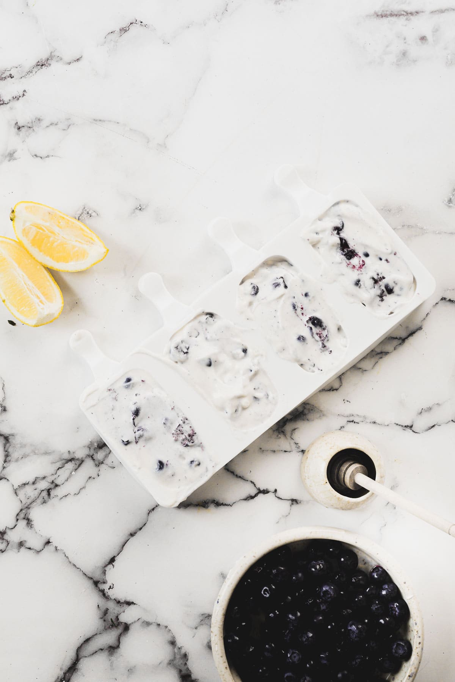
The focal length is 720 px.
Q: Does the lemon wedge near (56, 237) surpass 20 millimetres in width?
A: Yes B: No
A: A
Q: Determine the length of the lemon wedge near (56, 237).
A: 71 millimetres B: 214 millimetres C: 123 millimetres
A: A
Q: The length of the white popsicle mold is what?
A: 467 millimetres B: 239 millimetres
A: B
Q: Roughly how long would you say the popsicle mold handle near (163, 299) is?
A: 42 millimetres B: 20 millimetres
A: A
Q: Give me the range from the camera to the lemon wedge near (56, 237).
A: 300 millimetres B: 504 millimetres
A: B
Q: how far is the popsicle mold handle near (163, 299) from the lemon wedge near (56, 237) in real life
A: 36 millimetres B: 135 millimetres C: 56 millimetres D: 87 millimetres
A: D
